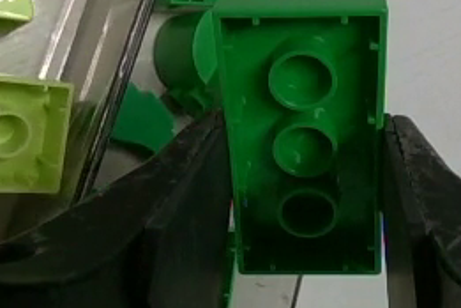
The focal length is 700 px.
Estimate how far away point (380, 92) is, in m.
0.13
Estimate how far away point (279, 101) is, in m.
0.13
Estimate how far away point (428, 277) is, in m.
0.08
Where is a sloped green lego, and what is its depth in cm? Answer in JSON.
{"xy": [301, 53], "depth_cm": 12.7}
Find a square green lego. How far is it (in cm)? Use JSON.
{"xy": [2, 140], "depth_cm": 19.3}
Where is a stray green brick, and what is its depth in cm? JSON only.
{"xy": [143, 123], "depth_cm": 24.2}
